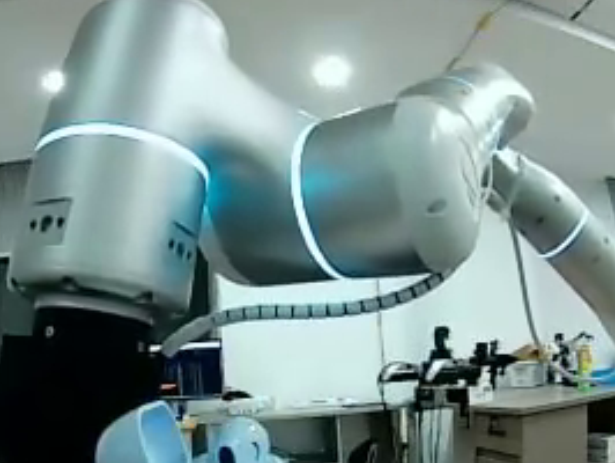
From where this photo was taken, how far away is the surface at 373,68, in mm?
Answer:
roughly 2537mm
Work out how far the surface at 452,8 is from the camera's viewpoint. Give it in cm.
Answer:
roughly 205.8cm
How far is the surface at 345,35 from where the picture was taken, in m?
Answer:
roughly 2.250m
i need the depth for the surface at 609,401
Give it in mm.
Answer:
roughly 1903mm
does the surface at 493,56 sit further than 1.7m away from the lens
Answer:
yes
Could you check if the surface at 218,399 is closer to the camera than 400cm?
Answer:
yes
